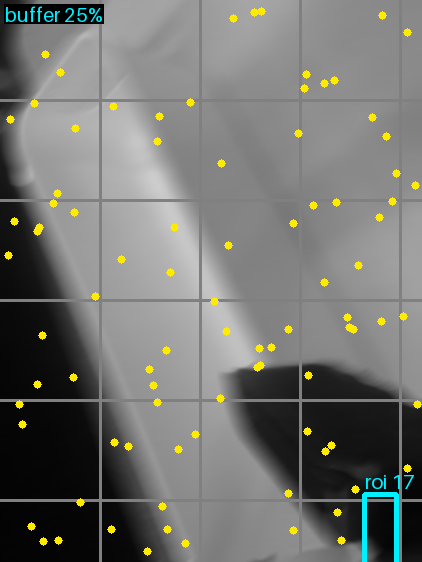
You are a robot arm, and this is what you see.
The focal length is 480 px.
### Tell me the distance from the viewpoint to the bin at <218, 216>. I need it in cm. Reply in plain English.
It's roughly 22.5 cm from the lens.

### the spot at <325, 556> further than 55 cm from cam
no

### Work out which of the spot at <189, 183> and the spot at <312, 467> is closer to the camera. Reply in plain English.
The spot at <312, 467> sits closer.

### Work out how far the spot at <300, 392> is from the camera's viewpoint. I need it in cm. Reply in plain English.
Roughly 8.0 cm.

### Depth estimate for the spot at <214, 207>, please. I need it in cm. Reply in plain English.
Estimated at 22.5 cm.

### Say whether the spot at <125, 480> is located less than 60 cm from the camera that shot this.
no

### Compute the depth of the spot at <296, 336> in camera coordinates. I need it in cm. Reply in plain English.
It's about 22.5 cm away.

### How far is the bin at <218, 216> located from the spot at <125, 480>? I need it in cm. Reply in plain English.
They're about 128.9 cm apart.

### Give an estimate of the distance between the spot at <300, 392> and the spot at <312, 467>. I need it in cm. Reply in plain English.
My estimate is 1.6 cm.

